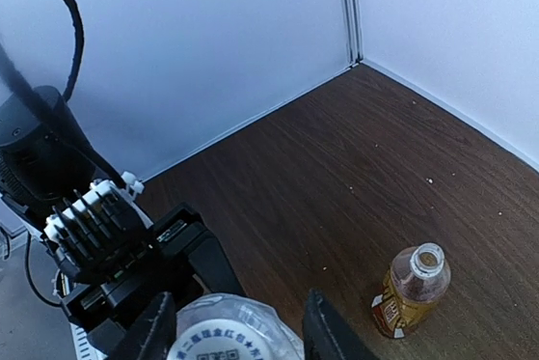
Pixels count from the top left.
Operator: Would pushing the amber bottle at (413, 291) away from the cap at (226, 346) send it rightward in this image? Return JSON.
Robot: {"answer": "yes"}
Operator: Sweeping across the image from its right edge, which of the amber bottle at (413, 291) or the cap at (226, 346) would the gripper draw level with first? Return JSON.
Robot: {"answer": "the amber bottle"}
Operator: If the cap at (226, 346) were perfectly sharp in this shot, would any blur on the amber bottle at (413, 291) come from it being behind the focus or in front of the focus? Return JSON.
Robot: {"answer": "behind the focus"}
